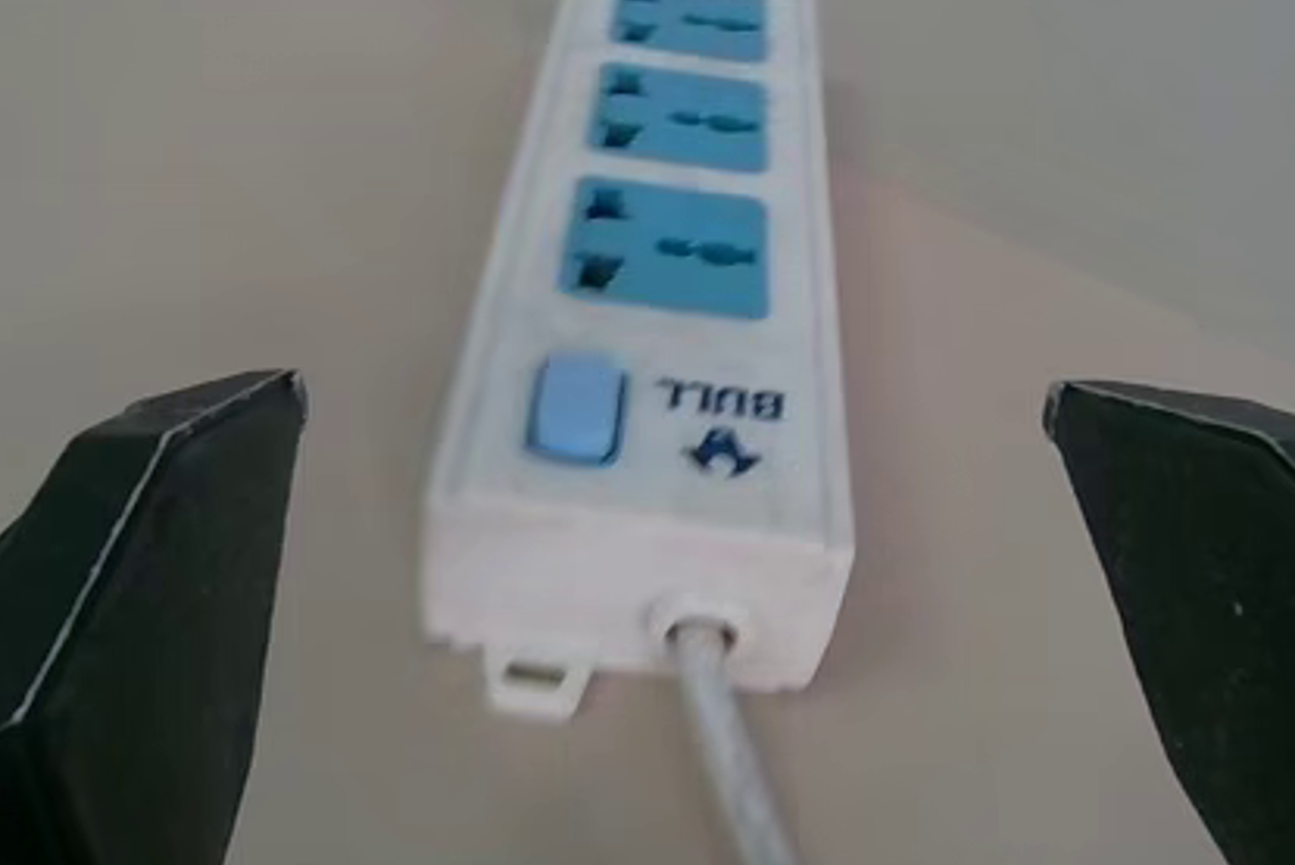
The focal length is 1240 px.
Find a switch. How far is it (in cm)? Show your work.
Location: (581, 388)
Endpoints: (531, 402), (621, 413)
Size in the image = sqrt((621 - 531)**2 + (413 - 402)**2) = 91 px
True size ~ 1.3 cm
Depth = focal length * true size / size in the image = 1240 * 1.3 / 91 = 17.7 cm
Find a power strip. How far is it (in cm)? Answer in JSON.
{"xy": [644, 448], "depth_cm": 18.2}
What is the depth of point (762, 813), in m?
0.18
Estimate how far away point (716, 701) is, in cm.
18.3
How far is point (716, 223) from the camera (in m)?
0.23
